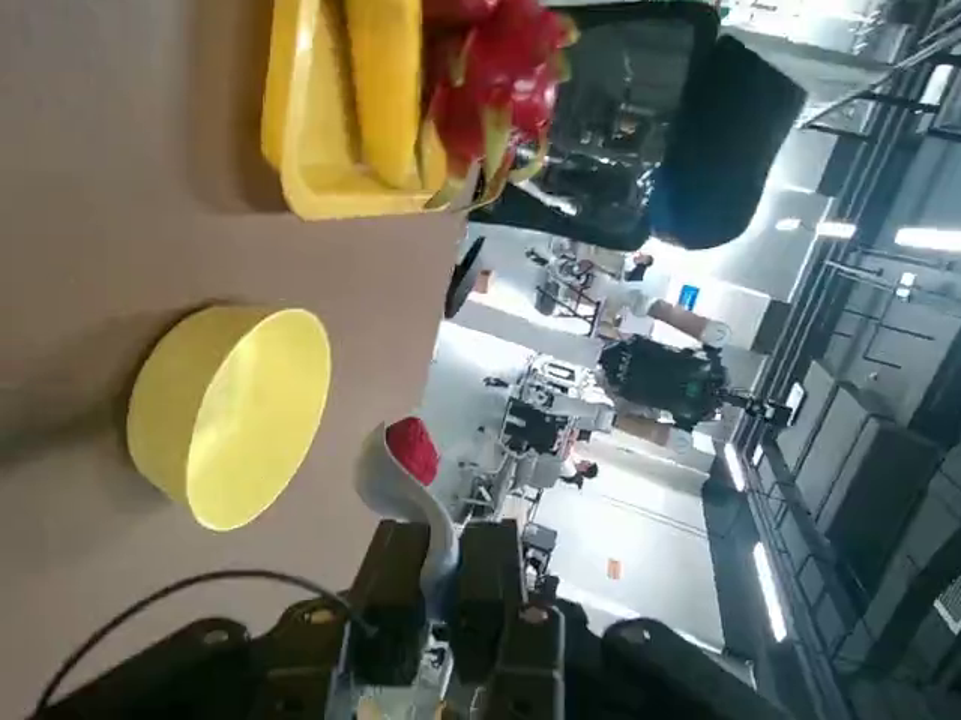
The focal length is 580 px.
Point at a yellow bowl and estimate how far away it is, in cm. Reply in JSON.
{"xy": [228, 398], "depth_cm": 32.1}
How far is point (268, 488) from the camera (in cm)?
32.8
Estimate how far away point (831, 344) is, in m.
6.25
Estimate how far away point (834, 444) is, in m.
5.86
